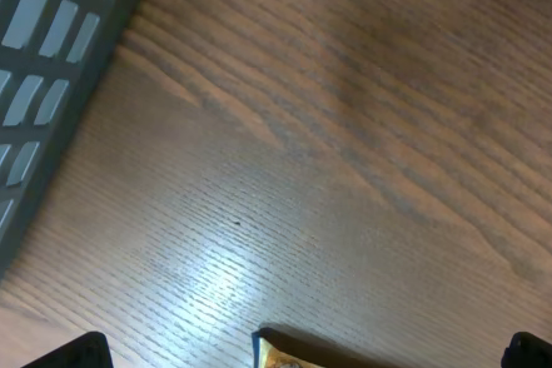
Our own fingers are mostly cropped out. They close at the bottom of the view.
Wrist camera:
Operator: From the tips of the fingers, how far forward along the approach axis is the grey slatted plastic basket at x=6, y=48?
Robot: 3.8in
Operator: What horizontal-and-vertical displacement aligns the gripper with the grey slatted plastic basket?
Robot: left 4.5in / up 2.4in
